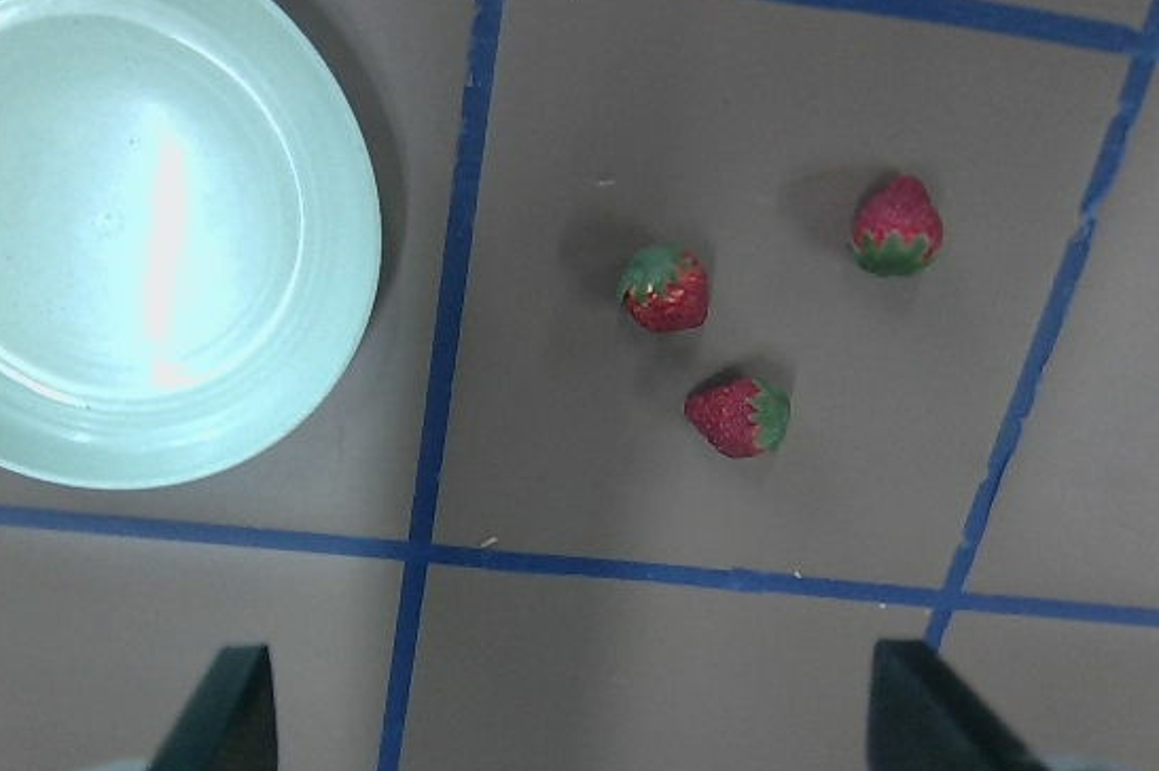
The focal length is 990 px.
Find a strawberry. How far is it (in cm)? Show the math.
Pixel: (897, 225)
Edge pixels: (897, 176), (897, 274)
Apparent span = 274 - 176 = 98 px
True span ≈ 3.7 cm
Depth = focal length × true span / apparent span = 990 × 3.7 / 98 = 37.4 cm
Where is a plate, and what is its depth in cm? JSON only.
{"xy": [92, 229], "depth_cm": 35.7}
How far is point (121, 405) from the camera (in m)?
0.38
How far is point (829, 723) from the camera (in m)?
0.47
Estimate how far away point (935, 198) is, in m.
0.38
